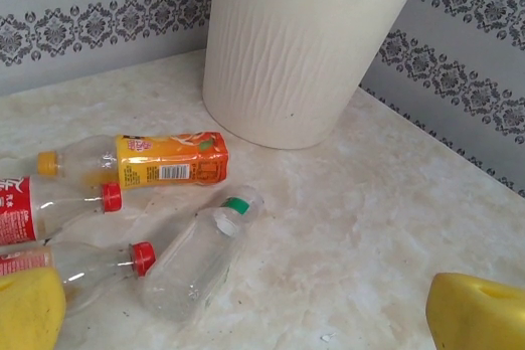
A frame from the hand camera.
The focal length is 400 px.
Query: Which edge should a side-to-side scan start from, right or left, if the green cap at (236,205) is meant to come after the red label at (3,210)?
Result: Left.
Query: A person facing the same way as the camera: which side of the red label at (3,210) is the red cap at (143,258) on for them, right or left?
Result: Right.
Query: If you push the orange label at (169,160) sideways from its right side, as seen from the camera, does it move toward the gripper or away from the gripper?
Result: Away from the gripper.
